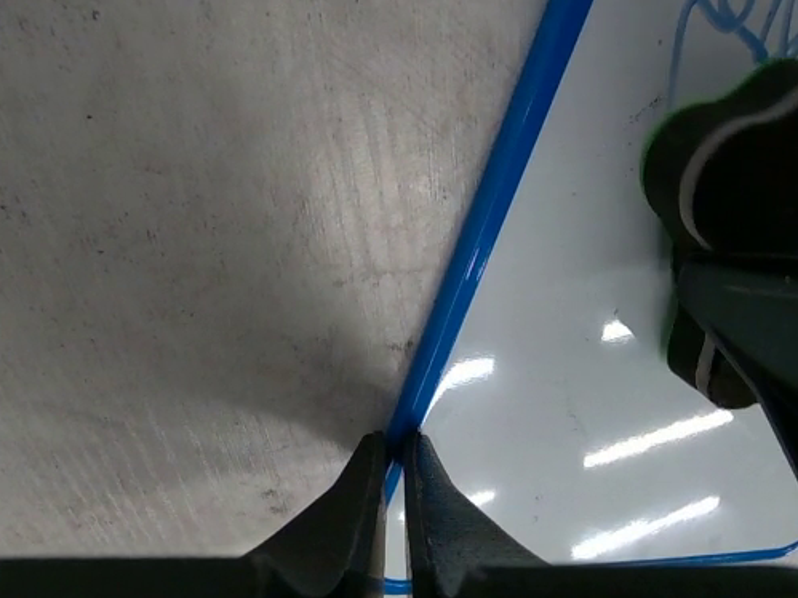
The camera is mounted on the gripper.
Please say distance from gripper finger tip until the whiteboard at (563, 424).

approximately 5.3 cm

